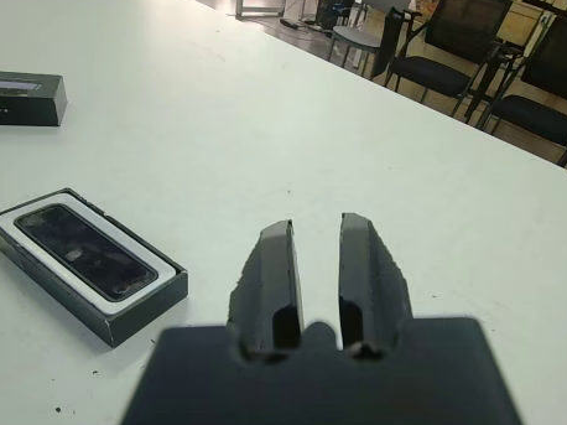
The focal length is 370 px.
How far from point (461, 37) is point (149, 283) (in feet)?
7.967

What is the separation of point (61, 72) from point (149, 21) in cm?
28.3

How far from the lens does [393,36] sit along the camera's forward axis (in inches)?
84.66

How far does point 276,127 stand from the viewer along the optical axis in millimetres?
443

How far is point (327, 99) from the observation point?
21.66 inches

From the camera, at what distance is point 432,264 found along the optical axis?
288 millimetres

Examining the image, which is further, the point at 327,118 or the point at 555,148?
the point at 555,148

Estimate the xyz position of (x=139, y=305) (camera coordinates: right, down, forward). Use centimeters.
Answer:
(-7.4, 4.8, 19.6)

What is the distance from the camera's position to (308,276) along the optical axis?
0.841 feet

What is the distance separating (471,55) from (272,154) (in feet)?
7.151

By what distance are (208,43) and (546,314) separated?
2.034ft

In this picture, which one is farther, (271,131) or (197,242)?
(271,131)

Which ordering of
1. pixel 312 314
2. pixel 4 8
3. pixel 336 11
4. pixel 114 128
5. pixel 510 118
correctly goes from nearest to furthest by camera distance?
1. pixel 312 314
2. pixel 114 128
3. pixel 4 8
4. pixel 510 118
5. pixel 336 11

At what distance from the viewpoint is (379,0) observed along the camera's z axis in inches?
86.01

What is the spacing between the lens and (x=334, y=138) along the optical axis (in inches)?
17.55

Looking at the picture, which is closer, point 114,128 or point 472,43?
point 114,128

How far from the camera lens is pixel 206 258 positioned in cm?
25.7

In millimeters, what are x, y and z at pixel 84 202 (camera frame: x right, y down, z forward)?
(-126, -6, 253)

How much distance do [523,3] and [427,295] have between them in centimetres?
255.3

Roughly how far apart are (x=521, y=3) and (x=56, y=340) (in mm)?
2716

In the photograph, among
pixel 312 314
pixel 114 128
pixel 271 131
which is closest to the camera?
pixel 312 314

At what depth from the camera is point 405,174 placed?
0.407 meters

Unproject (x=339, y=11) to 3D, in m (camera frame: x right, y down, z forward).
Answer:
(0.518, -1.812, 3.438)
